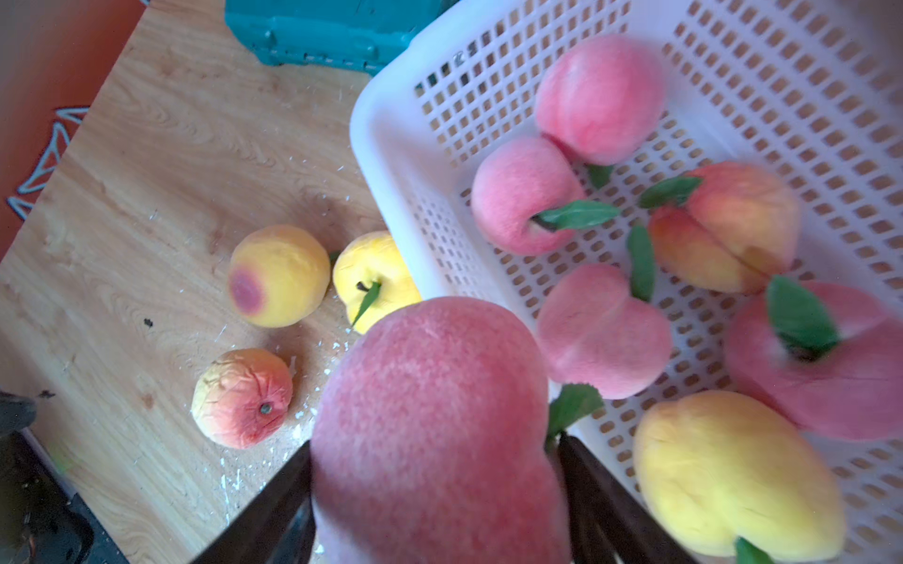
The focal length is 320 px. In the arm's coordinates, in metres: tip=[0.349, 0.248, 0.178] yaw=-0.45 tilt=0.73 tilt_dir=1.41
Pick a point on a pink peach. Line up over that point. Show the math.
Pink peach: at (525, 183)
Spot straight below the gripper: (444, 455)
Offset right in the picture ≈ 0.029 m
Offset up in the picture ≈ 0.122 m
Picture right, in the arm's axes = (cos(yaw), sin(yaw)) = (cos(-0.45), sin(-0.45)) = (0.900, -0.435)
Picture up, in the arm's axes = (-sin(yaw), cos(yaw)) = (0.435, 0.900)
Move = offset right × picture right + offset up × picture up = 0.029 × (0.900, -0.435) + 0.122 × (0.435, 0.900) = (0.079, 0.097) m
Goal = tip + move = (0.349, 0.248) + (0.079, 0.097) = (0.428, 0.345) m
Length of the move = √(0.079² + 0.097²) = 0.125 m
Already lined up (within 0.02 m)? 0.125 ≥ 0.02, so no
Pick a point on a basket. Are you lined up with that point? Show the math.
Basket: at (785, 95)
Spot straight below the gripper: (444, 455)
Offset right in the picture ≈ 0.187 m
Offset up in the picture ≈ 0.174 m
Picture right, in the arm's axes = (cos(yaw), sin(yaw)) = (cos(-0.45), sin(-0.45)) = (0.900, -0.435)
Picture up, in the arm's axes = (-sin(yaw), cos(yaw)) = (0.435, 0.900)
Move = offset right × picture right + offset up × picture up = 0.187 × (0.900, -0.435) + 0.174 × (0.435, 0.900) = (0.244, 0.075) m
Goal = tip + move = (0.349, 0.248) + (0.244, 0.075) = (0.593, 0.323) m
Length of the move = √(0.244² + 0.075²) = 0.255 m
Lined up (within 0.02 m)? 0.255 ≥ 0.02, so no
